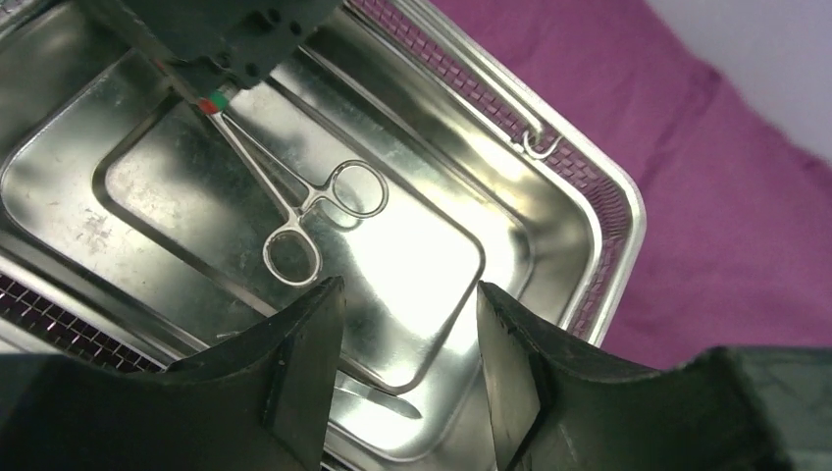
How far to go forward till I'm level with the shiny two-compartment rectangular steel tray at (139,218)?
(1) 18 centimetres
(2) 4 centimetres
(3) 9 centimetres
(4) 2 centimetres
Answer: 2
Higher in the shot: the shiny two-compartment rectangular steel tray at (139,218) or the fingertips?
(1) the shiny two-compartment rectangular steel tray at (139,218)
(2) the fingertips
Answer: 1
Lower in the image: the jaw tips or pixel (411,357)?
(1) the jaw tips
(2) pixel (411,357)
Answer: 2
